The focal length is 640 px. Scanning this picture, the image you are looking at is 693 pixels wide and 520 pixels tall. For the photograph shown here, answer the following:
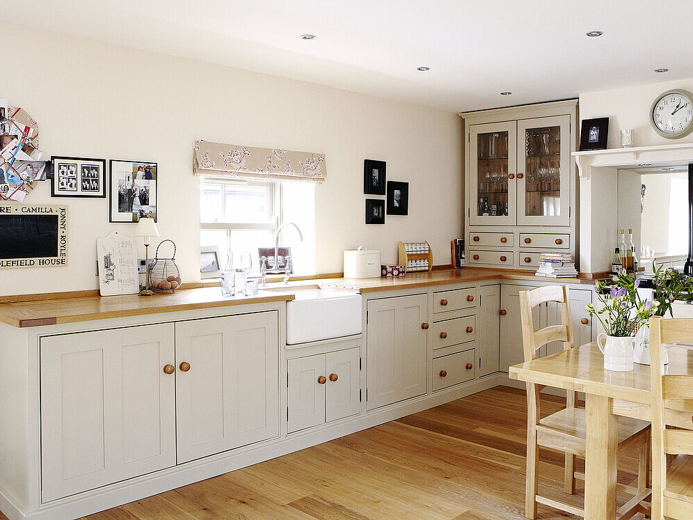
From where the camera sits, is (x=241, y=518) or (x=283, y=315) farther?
(x=283, y=315)

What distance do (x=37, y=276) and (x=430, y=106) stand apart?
334 centimetres

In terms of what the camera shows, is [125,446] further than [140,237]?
No

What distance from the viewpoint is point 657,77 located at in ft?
14.0

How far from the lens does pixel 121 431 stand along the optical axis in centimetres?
294

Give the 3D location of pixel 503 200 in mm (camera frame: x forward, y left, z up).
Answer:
(5417, -1324, 499)

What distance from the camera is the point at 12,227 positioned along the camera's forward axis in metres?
3.16

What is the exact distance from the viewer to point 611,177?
4949mm

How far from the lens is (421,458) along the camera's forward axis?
357 cm

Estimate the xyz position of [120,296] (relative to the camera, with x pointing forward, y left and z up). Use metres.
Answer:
(3.42, 1.21, -0.20)

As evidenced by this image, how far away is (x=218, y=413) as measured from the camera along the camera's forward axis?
3.29m

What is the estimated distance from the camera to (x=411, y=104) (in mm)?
5206

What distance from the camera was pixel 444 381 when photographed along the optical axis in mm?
4664

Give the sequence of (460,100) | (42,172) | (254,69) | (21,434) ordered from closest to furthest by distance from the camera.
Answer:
(21,434) < (42,172) < (254,69) < (460,100)

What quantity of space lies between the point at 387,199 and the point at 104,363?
276 centimetres

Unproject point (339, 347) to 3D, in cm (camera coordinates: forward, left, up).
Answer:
(385, 4, -53)

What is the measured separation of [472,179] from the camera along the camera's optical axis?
560 centimetres

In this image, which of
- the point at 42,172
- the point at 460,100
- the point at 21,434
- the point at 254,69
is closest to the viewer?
the point at 21,434

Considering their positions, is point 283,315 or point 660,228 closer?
point 283,315

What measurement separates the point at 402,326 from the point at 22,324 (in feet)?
7.87

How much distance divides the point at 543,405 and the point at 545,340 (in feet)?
5.79

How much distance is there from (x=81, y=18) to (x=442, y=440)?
301cm

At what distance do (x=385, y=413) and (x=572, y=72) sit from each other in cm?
252
